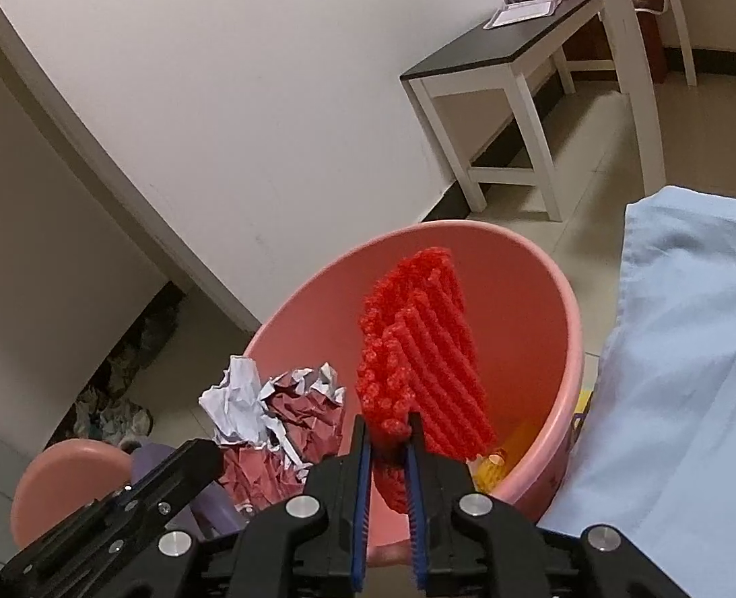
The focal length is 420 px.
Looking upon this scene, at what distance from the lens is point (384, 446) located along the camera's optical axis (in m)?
0.104

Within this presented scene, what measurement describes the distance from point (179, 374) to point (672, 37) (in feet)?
7.538

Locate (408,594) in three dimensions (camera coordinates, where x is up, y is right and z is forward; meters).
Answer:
(-0.483, 0.061, 0.552)

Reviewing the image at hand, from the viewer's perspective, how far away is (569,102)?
4.411 feet

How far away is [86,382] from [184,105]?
1.583 metres

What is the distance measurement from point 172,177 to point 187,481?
634 mm

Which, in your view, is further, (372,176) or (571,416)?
(372,176)

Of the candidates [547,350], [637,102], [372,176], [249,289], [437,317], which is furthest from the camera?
[372,176]

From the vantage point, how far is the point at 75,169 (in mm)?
1382

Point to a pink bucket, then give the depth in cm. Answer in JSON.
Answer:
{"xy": [566, 297], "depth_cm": 18.2}

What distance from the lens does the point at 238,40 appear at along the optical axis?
25.40 inches

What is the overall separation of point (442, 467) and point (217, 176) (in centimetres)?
72.5

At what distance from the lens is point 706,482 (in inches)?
4.66

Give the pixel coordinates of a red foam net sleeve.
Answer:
(425,343)

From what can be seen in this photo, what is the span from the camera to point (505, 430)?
320 mm

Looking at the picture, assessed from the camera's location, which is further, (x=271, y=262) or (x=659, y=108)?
(x=659, y=108)

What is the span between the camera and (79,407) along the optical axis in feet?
5.048

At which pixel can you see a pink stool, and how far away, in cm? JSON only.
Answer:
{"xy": [54, 488], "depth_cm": 40.0}

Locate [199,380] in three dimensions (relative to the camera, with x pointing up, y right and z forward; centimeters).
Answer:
(-26.8, -56.9, 129.7)

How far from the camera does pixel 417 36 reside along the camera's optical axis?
91.9cm
